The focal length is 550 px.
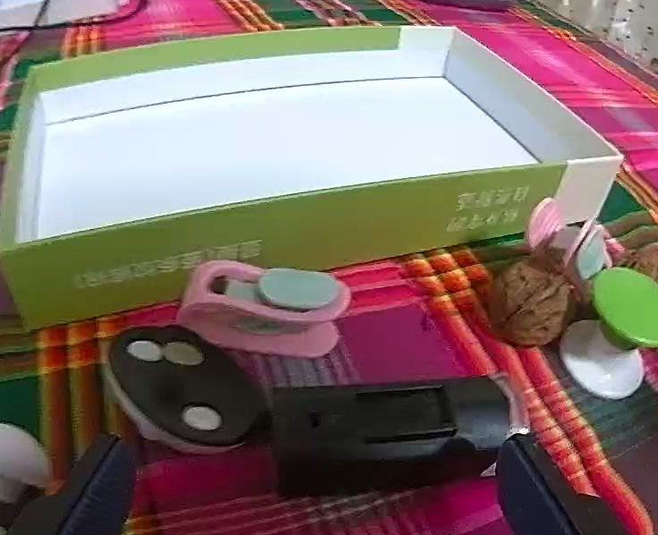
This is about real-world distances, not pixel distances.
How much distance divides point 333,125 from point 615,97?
236 millimetres

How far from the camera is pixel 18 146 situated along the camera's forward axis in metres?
0.186

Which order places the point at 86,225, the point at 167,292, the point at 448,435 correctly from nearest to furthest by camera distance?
the point at 448,435 → the point at 167,292 → the point at 86,225

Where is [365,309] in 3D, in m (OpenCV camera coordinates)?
(0.012, 0.014, 0.184)

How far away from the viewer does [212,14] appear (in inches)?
15.83

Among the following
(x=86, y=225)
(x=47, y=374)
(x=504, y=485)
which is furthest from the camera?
(x=86, y=225)

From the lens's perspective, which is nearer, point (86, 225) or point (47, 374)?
point (47, 374)

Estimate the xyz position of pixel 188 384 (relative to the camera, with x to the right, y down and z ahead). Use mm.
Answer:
(-36, 30, 138)

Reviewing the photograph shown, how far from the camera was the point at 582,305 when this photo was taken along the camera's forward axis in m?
0.177

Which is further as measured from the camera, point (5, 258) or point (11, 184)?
point (11, 184)

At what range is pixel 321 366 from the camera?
6.52 inches

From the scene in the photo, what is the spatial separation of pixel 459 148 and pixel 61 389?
211 mm

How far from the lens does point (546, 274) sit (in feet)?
0.561

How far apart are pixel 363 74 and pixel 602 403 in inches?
8.84

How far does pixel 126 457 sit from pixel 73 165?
0.172m

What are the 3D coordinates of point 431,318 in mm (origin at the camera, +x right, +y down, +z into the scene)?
(35, 17, 184)

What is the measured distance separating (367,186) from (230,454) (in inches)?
3.61

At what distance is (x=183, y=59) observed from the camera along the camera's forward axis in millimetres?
264

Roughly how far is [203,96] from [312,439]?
21.2cm

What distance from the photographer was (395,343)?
0.573 ft

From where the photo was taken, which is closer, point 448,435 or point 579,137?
point 448,435

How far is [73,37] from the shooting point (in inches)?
14.09

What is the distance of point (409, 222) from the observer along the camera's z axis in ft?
0.631
